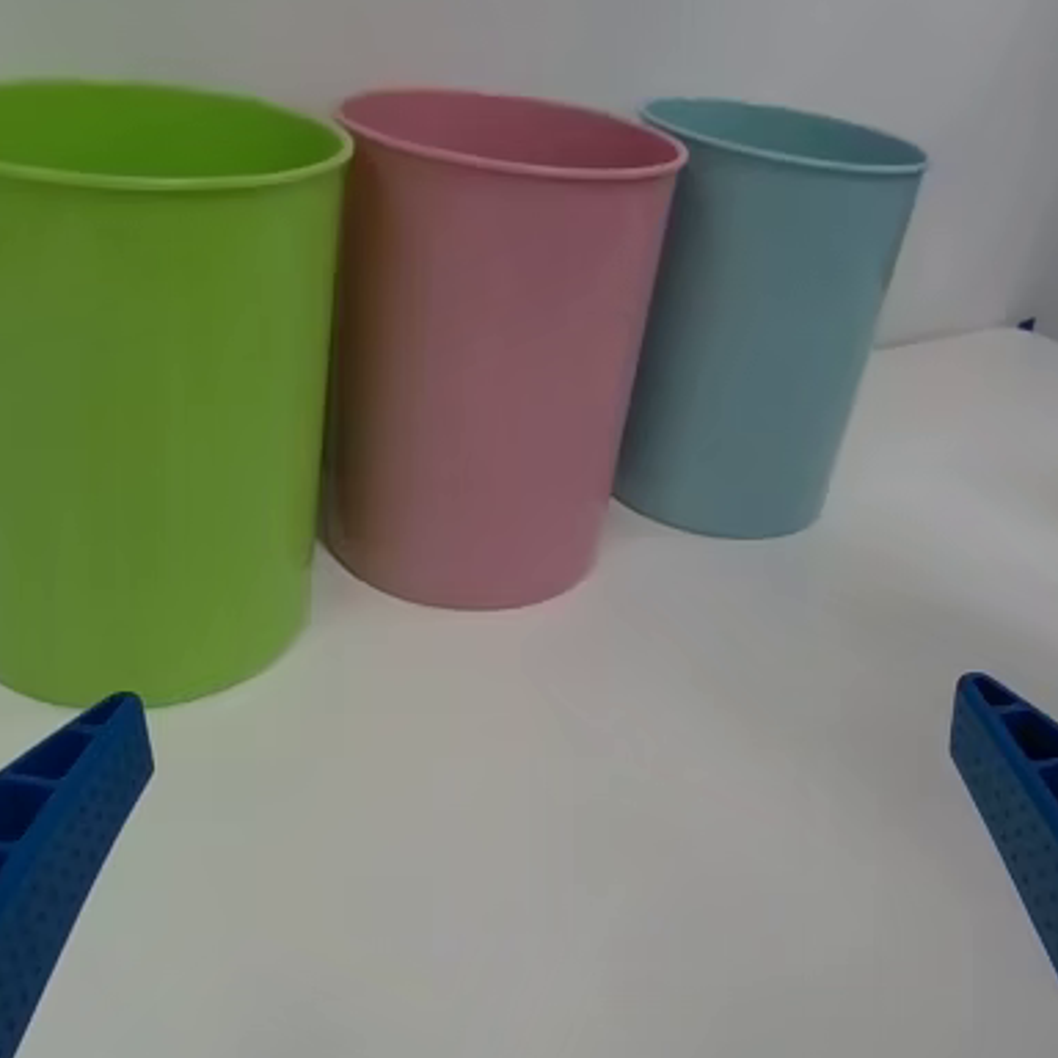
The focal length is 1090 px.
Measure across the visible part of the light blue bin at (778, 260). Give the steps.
Real span ≈ 26.7 cm
Edge pixels: (753, 535), (787, 112)
Apparent span = √((787 − 753)² + (535 − 112)²) = 424 px
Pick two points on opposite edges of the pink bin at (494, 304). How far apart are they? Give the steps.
Real span ≈ 27.0 cm
Edge pixels: (497, 608), (513, 99)
Apparent span = √((513 − 497)² + (608 − 99)²) = 509 px
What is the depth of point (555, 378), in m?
0.492
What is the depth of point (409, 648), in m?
0.507
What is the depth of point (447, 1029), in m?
0.337
